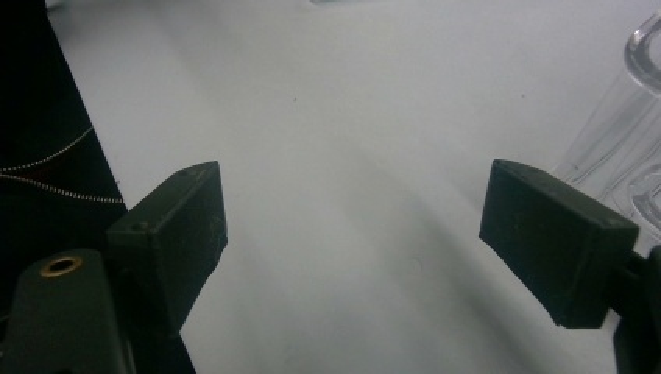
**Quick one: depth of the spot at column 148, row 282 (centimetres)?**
It's roughly 6.6 centimetres from the lens.

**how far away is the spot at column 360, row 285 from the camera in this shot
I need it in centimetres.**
Roughly 13.7 centimetres from the viewpoint.

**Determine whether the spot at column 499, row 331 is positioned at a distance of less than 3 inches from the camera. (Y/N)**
N.

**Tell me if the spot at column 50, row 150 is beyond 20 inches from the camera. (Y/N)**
N.

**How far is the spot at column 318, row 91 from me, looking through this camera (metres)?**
About 0.185 metres.

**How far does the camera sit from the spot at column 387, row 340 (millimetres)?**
Estimated at 126 millimetres.

